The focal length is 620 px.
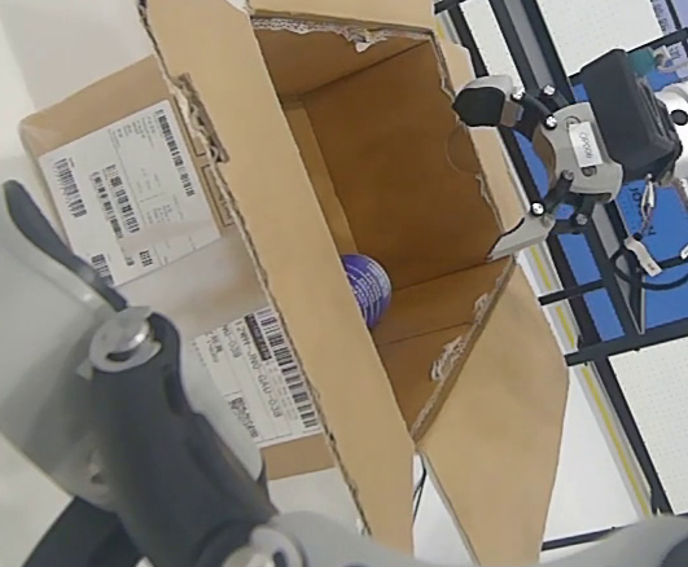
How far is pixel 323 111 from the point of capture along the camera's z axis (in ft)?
2.030

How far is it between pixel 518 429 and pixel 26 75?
37.9 centimetres

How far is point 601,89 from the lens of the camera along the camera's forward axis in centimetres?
33.8

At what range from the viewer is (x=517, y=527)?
380 millimetres

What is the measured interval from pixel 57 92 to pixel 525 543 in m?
0.389

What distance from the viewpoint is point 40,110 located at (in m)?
0.390

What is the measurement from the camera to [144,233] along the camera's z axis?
1.152 ft

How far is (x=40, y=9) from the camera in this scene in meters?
0.403

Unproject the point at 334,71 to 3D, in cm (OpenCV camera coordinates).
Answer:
(-1.2, -18.9, 55.2)

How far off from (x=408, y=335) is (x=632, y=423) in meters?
3.619

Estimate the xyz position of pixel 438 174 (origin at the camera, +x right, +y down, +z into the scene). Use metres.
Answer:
(0.088, -0.102, 0.586)

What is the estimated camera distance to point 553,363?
1.832ft

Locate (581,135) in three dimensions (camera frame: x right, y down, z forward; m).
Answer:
(0.168, -0.104, 0.418)

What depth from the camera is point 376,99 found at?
0.591m

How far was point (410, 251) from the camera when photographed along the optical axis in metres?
0.623
